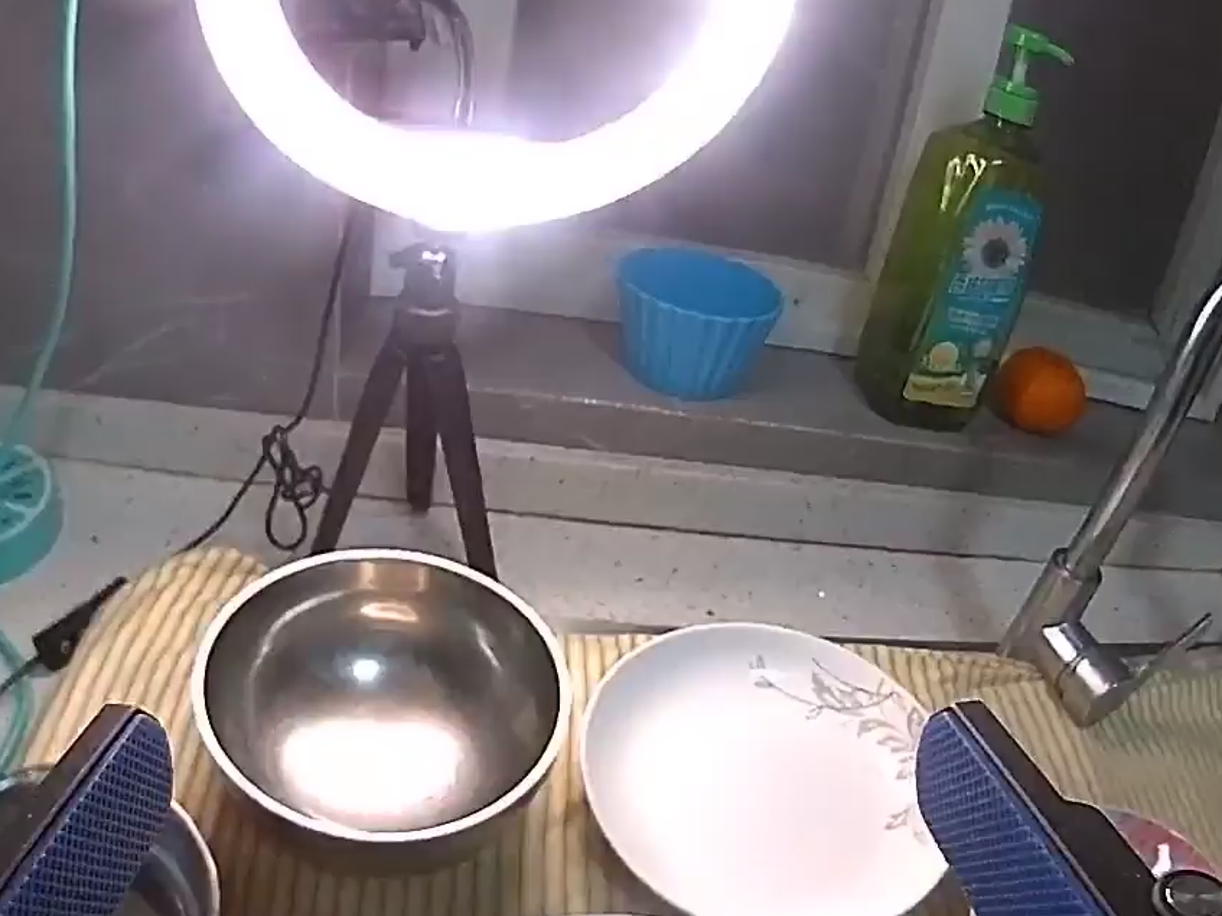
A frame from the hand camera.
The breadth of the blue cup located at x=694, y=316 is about 9.6cm.
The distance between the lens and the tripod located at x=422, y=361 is 44.0cm.
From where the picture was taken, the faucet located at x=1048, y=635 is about 45.8cm away.
